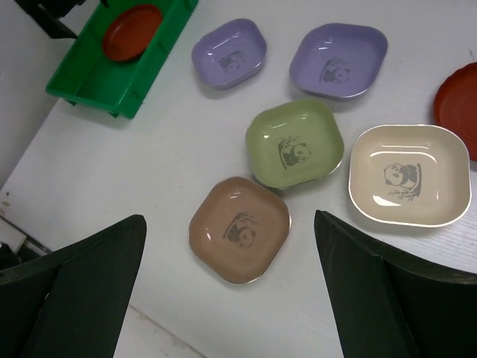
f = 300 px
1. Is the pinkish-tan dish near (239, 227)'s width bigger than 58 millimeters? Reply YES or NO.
YES
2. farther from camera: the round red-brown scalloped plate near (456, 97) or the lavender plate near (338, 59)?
The lavender plate is the farther one.
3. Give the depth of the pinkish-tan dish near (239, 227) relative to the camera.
I'd say 0.470 meters.
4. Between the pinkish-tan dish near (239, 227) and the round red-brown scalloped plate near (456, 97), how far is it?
approx 0.379 meters
